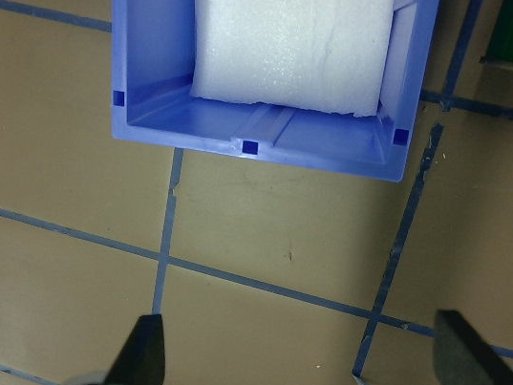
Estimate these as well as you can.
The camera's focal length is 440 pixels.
Operator: Please estimate how far the foam lies ahead of the gripper tips along its pointing axis. Tell me briefly.
Robot: The axial distance from the jaws to the foam is 22.7 cm.
Operator: Looking through the wrist camera, do I go up or down to face the foam head-on? Tell me briefly.
Robot: In the camera picture, the vertical way to aim at the foam is up.
